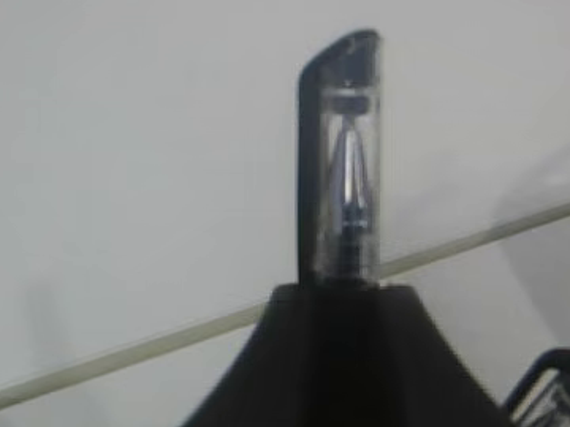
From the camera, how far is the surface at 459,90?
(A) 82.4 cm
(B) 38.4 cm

B

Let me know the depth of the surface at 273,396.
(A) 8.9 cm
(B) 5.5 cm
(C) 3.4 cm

A

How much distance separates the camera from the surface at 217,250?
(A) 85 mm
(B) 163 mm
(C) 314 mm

C

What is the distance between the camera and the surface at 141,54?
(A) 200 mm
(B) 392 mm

B

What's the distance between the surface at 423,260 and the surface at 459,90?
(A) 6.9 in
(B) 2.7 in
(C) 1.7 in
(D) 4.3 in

D

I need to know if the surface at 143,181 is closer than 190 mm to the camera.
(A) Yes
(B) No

B

